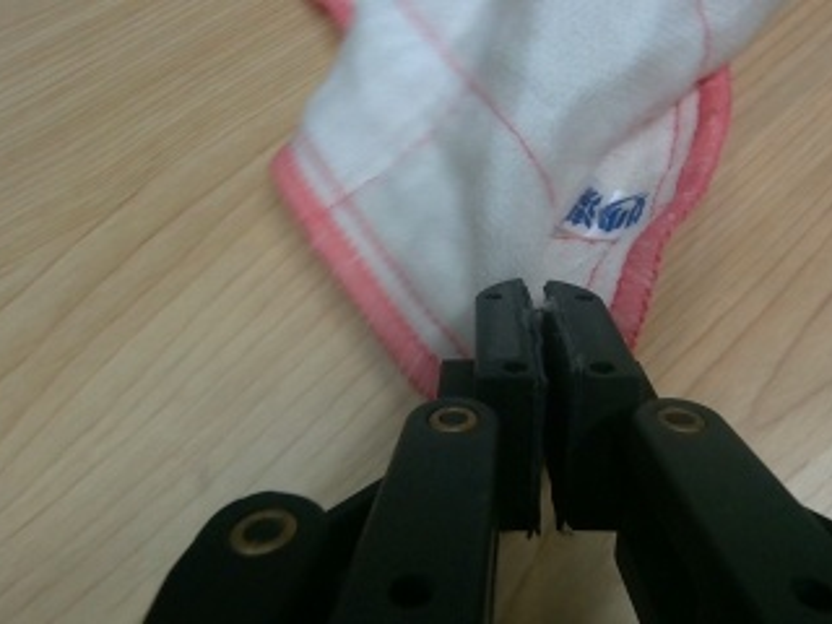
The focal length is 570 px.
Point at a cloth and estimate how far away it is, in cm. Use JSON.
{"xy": [497, 157], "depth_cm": 11.8}
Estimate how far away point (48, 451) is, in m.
0.112
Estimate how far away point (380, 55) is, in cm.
13.6
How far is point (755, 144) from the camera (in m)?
0.133
